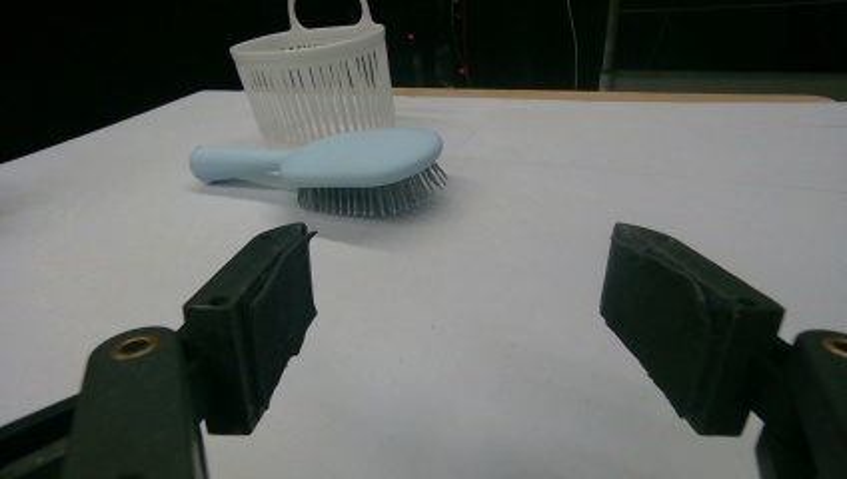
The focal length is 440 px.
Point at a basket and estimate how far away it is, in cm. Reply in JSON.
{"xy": [312, 70], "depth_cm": 31.6}
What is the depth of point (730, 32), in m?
1.334
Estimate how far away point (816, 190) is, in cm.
24.7
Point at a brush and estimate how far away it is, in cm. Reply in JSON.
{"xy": [362, 174], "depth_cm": 25.1}
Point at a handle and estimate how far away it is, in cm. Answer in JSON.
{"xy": [218, 164], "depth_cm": 34.0}
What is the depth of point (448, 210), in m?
0.279
